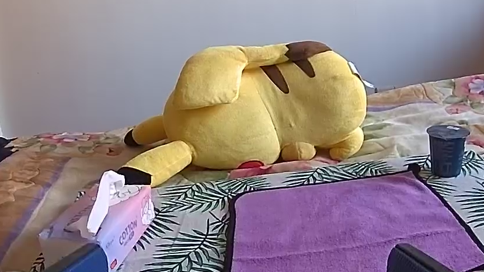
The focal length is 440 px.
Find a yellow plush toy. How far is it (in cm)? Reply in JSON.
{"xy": [238, 104], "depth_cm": 75.8}
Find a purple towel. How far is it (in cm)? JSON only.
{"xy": [309, 249], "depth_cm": 47.0}
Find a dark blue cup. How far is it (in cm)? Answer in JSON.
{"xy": [445, 139], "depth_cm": 59.1}
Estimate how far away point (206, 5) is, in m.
1.696
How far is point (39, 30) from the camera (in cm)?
168.9
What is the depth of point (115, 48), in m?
1.734
